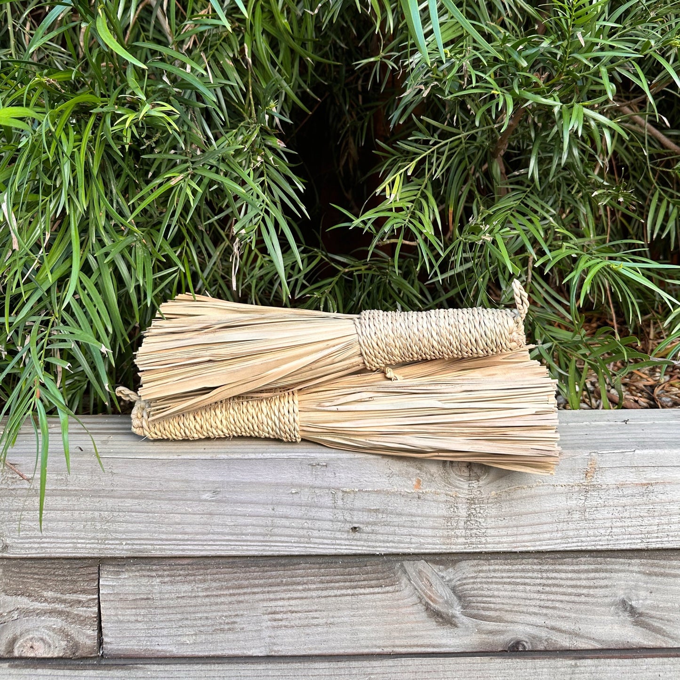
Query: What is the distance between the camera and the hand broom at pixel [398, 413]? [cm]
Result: 63.5
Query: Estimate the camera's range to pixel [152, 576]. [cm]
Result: 65.4
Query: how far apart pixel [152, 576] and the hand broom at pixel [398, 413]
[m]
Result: 0.209
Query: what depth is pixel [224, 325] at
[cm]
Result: 64.1
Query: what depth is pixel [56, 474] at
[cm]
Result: 64.0
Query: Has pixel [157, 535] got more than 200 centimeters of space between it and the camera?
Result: no
